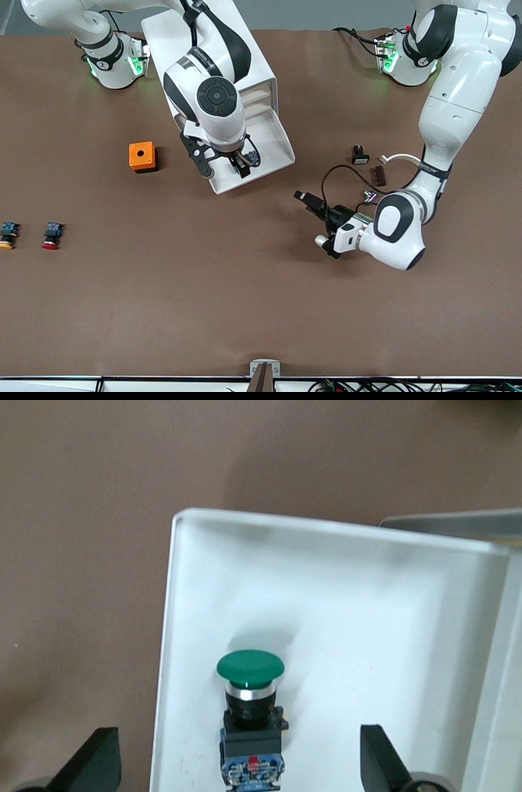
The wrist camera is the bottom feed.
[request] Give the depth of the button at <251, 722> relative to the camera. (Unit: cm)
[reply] 23.4 cm
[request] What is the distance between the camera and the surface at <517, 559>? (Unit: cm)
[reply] 22.2 cm
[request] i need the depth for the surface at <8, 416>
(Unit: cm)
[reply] 28.2 cm
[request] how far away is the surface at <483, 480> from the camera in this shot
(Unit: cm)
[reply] 33.6 cm
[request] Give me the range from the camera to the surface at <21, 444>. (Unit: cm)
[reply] 28.6 cm
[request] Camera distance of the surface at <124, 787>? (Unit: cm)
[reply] 34.9 cm
